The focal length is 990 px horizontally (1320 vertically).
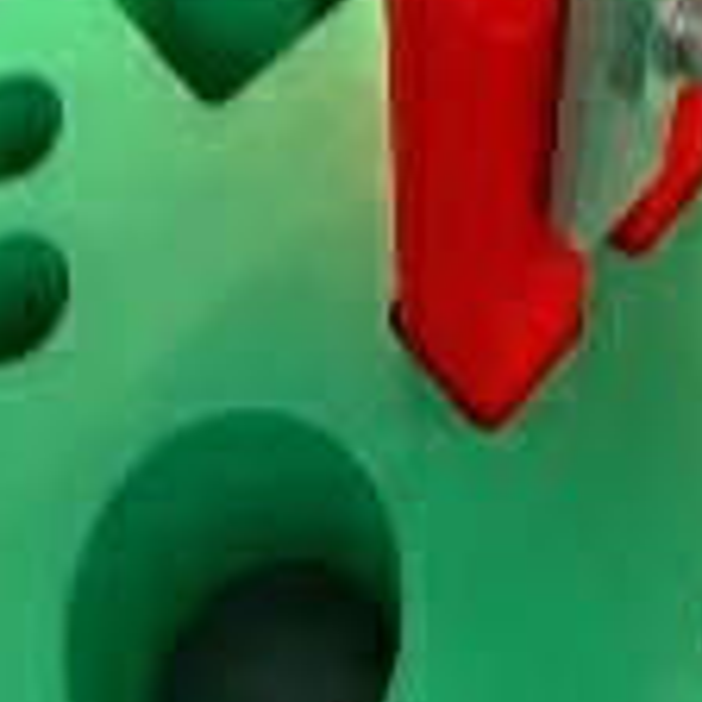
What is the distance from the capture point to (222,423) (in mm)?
173

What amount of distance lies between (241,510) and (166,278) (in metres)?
0.036

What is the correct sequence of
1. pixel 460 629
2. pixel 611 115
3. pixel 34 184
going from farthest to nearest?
pixel 34 184, pixel 460 629, pixel 611 115

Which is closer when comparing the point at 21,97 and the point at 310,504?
the point at 310,504

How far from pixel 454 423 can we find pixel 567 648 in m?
0.034

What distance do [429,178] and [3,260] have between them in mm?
91

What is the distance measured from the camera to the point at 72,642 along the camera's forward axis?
160 millimetres

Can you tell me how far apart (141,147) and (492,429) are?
0.082m

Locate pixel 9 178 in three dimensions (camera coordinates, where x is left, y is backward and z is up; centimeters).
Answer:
(7.2, -21.7, 2.8)

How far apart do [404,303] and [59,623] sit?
0.218 feet

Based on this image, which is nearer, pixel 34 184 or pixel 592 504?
pixel 592 504

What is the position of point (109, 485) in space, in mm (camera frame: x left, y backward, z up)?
(39, -167, -17)

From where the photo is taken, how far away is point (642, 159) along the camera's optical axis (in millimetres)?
134

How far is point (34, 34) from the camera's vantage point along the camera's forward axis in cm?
21.0

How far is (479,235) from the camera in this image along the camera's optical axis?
0.139 m

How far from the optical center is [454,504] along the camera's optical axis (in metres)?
0.161

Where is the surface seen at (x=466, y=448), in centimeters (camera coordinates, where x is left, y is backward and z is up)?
(-2.0, -16.5, -1.2)

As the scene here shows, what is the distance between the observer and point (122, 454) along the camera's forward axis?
0.556 feet

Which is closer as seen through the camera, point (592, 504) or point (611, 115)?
point (611, 115)

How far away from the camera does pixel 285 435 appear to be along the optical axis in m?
0.175

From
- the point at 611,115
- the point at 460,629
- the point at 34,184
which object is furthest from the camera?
the point at 34,184

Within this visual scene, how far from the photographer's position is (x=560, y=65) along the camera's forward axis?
0.124m

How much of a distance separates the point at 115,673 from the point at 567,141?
0.107 metres
